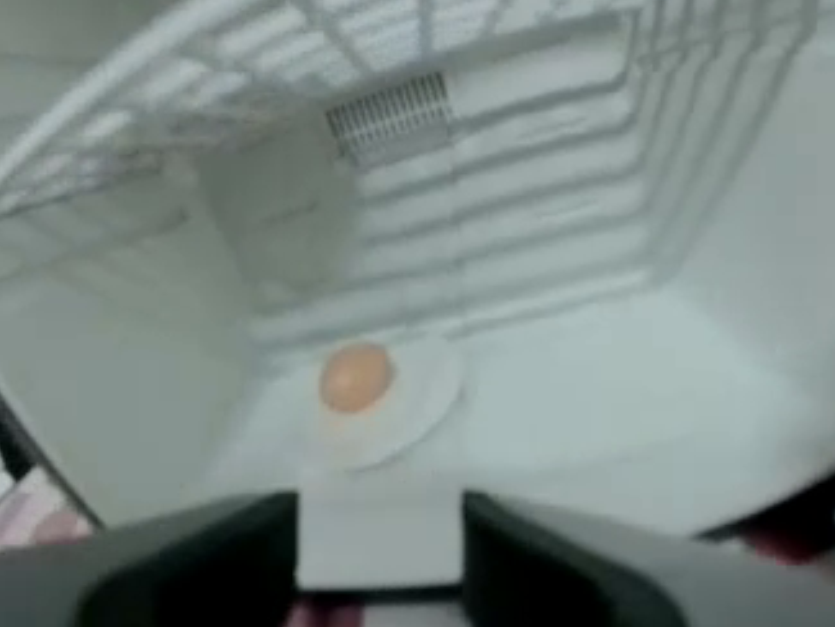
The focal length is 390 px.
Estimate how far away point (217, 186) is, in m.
0.29
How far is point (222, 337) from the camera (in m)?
0.29
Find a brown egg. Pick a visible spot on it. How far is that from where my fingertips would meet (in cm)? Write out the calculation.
Where the fingertips would meet: at (351, 491), depth ~ 10.7 cm
Brown egg: at (355, 376), depth ~ 26.2 cm
Forward = object depth - fingertip depth = 26.2 - 10.7 = 15.5 cm
Right of the fingertips ~ -0.6 cm
Down from the fingertips ~ -0.7 cm
Total distance = sqrt(forward**2 + right**2 + down**2) = sqrt(15.5**2 + (-0.6)**2 + (-0.7)**2) = 15.5 cm
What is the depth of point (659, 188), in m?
0.23
